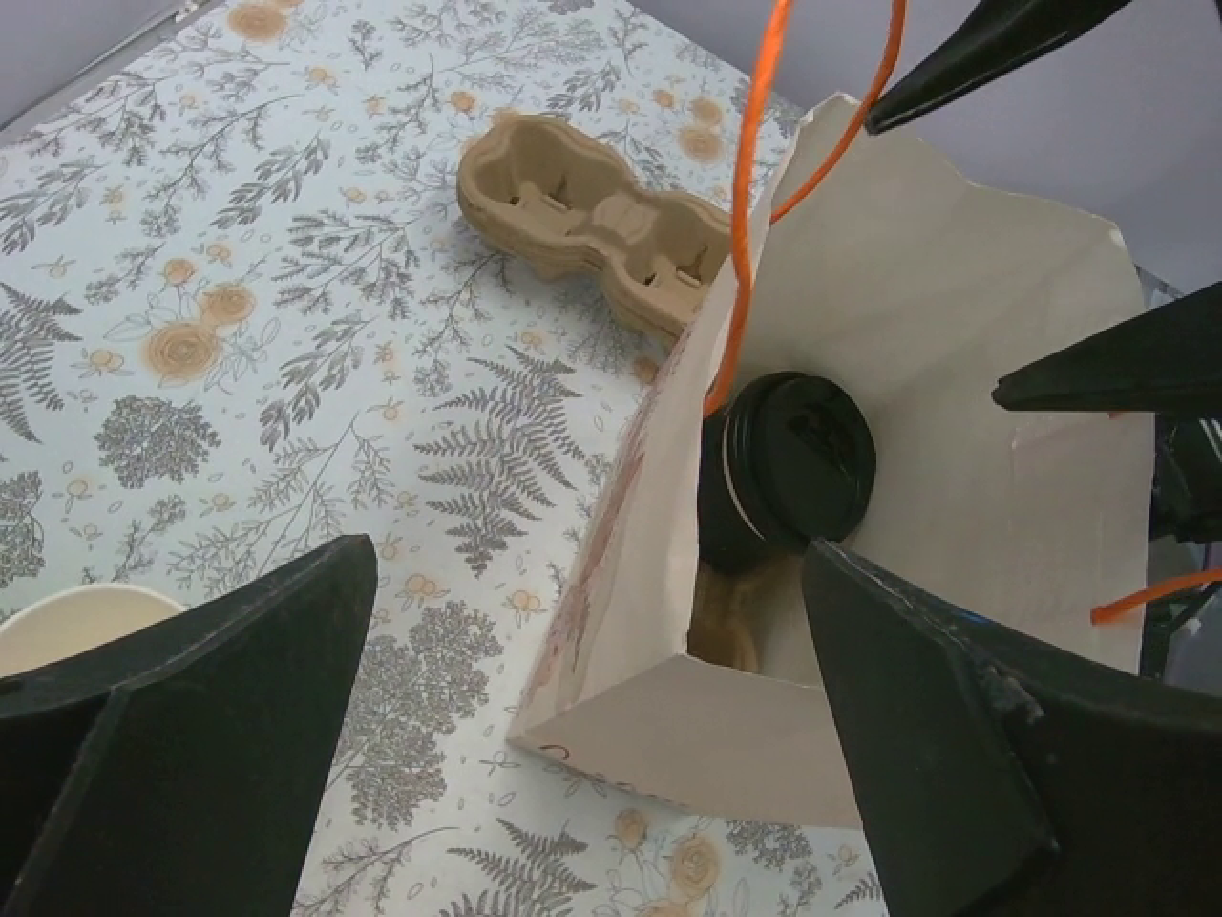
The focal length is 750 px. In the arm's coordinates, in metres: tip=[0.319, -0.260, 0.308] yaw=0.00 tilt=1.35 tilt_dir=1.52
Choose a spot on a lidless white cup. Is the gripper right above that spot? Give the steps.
Lidless white cup: pixel (79, 619)
Going straight down, the gripper lands at: (467, 735)
Offset right in the picture: about -0.162 m
Offset up in the picture: about 0.024 m
Picture right, in the arm's axes = (cos(yaw), sin(yaw)) = (cos(0.00), sin(0.00)) = (1.000, 0.000)
Picture up, in the arm's axes = (-sin(yaw), cos(yaw)) = (0.000, 1.000)
Move = offset right * picture right + offset up * picture up = -0.162 * (1.000, 0.000) + 0.024 * (0.000, 1.000) = (-0.162, 0.024) m
Goal = tip + move = (0.319, -0.260) + (-0.162, 0.024) = (0.157, -0.236) m
Distance to move = sqrt((-0.162)^2 + 0.024^2) = 0.164 m
Lined up (within 0.02 m)? 0.164 >= 0.02, so no
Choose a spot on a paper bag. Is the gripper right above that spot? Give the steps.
Paper bag: pixel (909, 285)
Going straight down, the gripper lands at: (467, 735)
Offset right in the picture: about 0.151 m
Offset up in the picture: about 0.156 m
Picture right, in the arm's axes = (cos(yaw), sin(yaw)) = (cos(0.00), sin(0.00)) = (1.000, 0.000)
Picture up, in the arm's axes = (-sin(yaw), cos(yaw)) = (0.000, 1.000)
Move = offset right * picture right + offset up * picture up = 0.151 * (1.000, 0.000) + 0.156 * (0.000, 1.000) = (0.151, 0.156) m
Goal = tip + move = (0.319, -0.260) + (0.151, 0.156) = (0.470, -0.104) m
Distance to move = sqrt(0.151^2 + 0.156^2) = 0.217 m
Lined up (within 0.02 m)? 0.217 >= 0.02, so no
